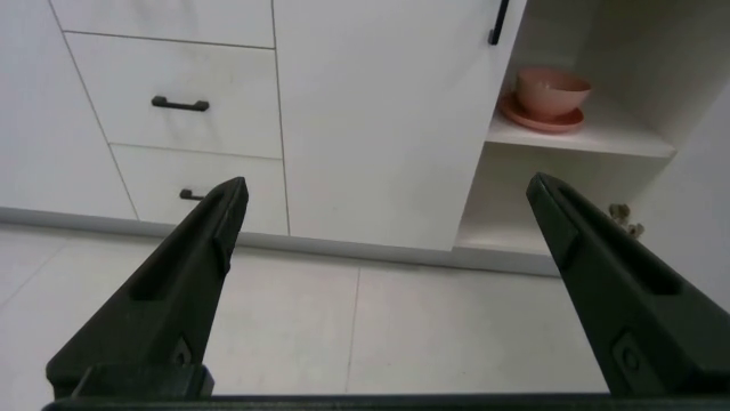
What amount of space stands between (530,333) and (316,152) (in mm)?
621

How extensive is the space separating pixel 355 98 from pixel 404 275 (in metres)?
0.470

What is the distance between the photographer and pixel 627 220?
0.816m

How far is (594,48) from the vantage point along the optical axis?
0.974 meters

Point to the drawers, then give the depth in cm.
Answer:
(170, 109), 70.5 cm

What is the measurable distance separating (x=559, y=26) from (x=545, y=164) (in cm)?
37.5

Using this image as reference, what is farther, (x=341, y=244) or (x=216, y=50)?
(x=341, y=244)

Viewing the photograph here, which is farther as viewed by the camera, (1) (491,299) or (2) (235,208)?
(1) (491,299)

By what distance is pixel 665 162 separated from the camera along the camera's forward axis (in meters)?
0.733

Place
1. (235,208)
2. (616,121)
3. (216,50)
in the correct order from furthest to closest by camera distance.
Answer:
(616,121), (216,50), (235,208)

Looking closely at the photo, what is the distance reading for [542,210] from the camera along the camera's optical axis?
122mm

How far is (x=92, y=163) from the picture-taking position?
0.799m

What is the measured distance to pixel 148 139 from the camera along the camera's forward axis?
0.750m

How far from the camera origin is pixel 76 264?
90.6cm

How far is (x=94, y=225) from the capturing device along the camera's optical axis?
972 mm

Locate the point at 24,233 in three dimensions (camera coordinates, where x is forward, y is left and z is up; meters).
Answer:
(0.966, 0.888, -0.053)

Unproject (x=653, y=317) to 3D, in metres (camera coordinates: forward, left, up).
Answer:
(0.074, -0.057, -0.021)

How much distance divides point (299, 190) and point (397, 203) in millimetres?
210
